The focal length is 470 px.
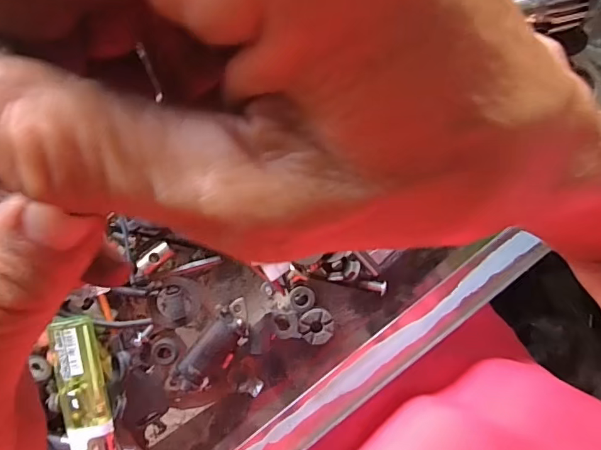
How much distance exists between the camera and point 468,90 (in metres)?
0.07

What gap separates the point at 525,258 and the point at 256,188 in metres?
0.29

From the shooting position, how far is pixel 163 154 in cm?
7.1

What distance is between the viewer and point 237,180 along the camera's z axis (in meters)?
0.07

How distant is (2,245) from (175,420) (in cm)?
23.2

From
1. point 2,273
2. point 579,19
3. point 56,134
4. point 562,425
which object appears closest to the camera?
point 56,134

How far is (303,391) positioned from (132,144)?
26.4cm

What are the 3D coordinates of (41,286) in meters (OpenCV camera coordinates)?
(-0.054, 0.013, 0.097)

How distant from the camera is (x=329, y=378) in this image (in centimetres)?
30.5

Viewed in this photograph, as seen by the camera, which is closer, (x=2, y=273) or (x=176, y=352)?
(x=2, y=273)

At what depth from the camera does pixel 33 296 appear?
96mm

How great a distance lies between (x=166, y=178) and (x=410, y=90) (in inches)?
1.48

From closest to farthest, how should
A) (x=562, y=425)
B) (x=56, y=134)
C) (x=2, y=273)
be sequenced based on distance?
(x=56, y=134) → (x=2, y=273) → (x=562, y=425)

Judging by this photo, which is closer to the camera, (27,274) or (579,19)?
(27,274)

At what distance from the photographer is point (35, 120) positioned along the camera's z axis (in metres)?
0.07

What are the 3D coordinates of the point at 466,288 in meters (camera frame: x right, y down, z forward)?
(0.111, 0.042, 0.311)

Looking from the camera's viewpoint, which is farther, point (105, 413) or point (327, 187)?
point (105, 413)

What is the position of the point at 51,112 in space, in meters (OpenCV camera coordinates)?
(-0.035, -0.016, 0.065)

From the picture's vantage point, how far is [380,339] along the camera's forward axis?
0.30 meters

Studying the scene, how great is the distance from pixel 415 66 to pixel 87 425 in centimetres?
26.8

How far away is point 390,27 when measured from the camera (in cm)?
5.7

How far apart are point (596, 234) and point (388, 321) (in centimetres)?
13.2

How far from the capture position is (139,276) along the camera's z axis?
27.8cm
